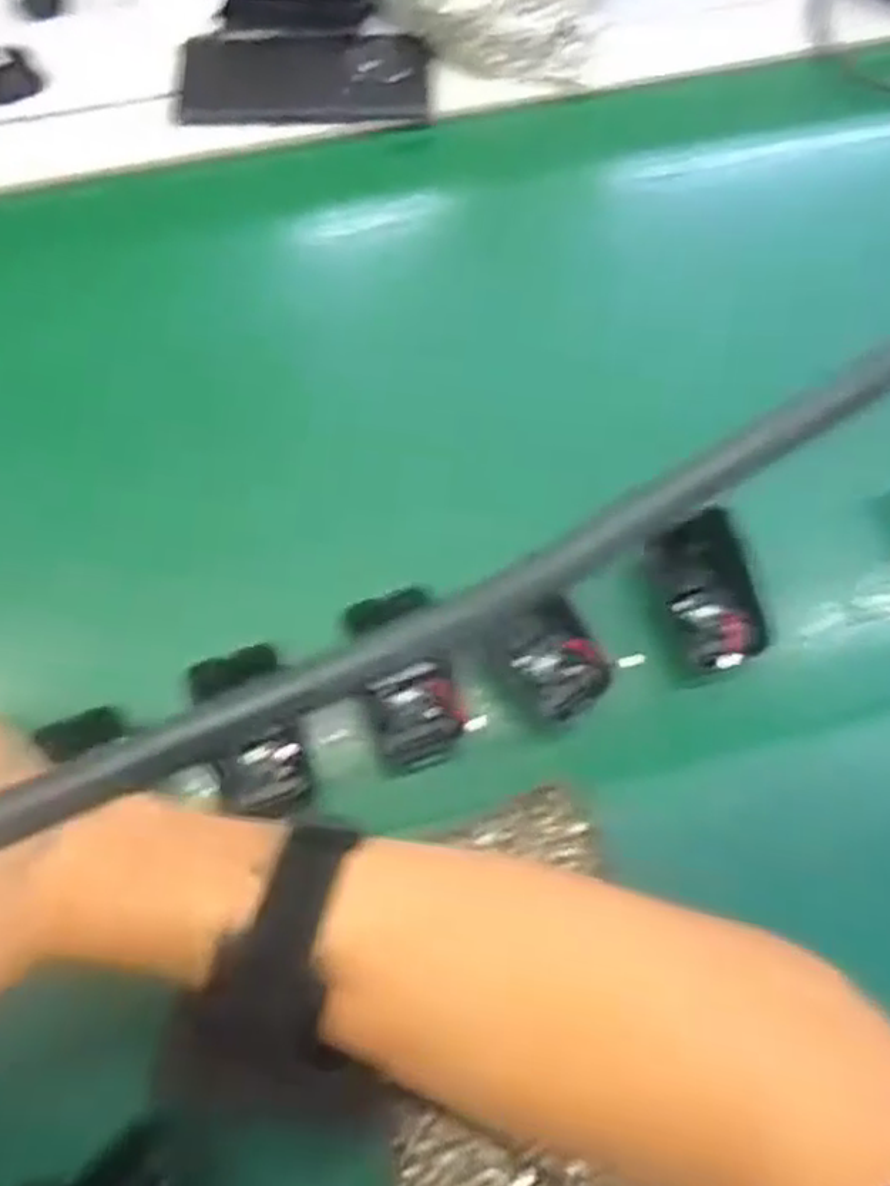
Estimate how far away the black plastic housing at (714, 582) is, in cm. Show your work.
Edges: (679, 523), (727, 672)
Actual size ≈ 7.3 cm
Apparent size = sqrt((727 - 679)^2 + (672 - 523)^2) = 157 px
Focal length ≈ 940 px
Distance = focal length * actual size / apparent size = 940 * 7.3 / 157 = 43.7 cm
